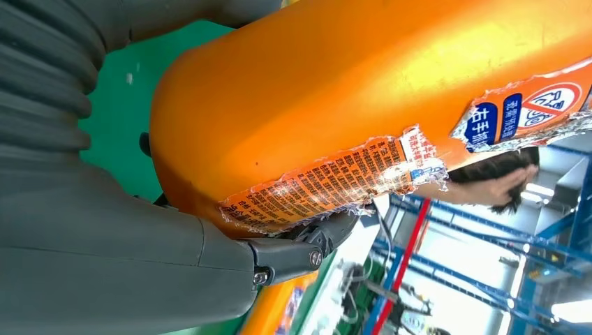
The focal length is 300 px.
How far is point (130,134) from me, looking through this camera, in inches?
approx. 9.3 in

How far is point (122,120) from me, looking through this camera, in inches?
approx. 9.0 in

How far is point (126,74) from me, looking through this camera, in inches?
approx. 8.7 in

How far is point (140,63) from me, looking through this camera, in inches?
approx. 9.0 in

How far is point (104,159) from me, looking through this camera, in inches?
approx. 8.8 in

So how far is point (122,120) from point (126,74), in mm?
approx. 34 mm

